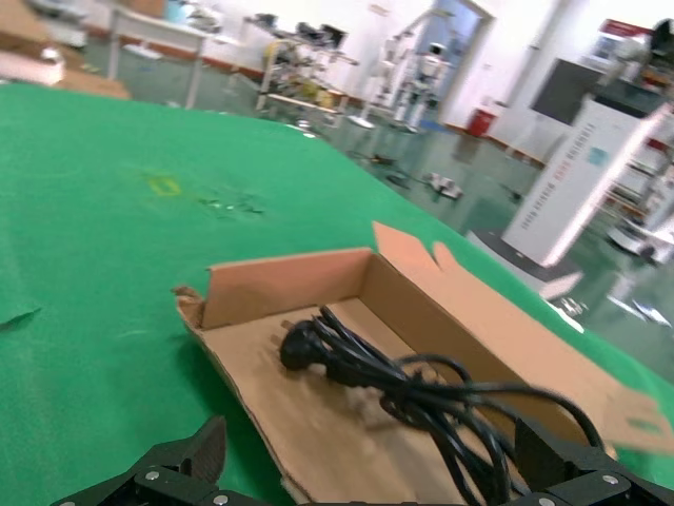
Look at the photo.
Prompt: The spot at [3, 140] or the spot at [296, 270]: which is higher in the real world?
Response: the spot at [296, 270]

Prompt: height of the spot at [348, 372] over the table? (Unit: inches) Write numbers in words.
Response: one inch

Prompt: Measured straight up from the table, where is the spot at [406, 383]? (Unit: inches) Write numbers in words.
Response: two inches

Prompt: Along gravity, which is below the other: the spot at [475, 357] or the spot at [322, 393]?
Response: the spot at [322, 393]

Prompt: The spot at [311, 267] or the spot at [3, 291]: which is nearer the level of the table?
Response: the spot at [3, 291]

